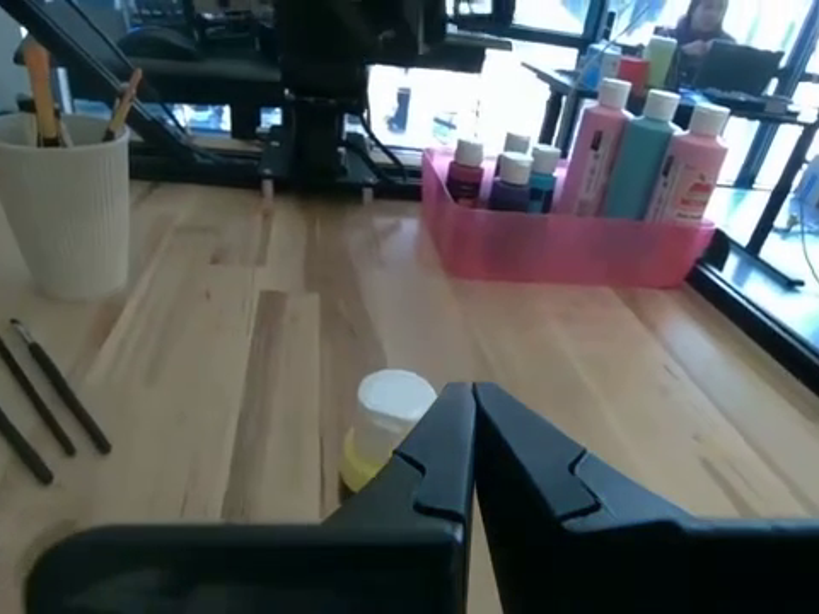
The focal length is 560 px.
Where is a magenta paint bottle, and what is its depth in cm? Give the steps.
Position in the image: (604, 121)
Edge pixels: (576, 141), (615, 153)
Span in the image = √((615 − 576)² + (153 − 141)²) = 41 px
True span ≈ 4.0 cm
Depth = focal length × true span ÷ span in the image = 560 × 4.0 ÷ 41 = 54.6 cm
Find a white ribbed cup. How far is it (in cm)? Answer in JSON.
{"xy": [62, 186], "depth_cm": 33.6}
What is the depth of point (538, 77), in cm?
241.9
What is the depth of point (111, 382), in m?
0.313
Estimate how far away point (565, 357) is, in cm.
40.2
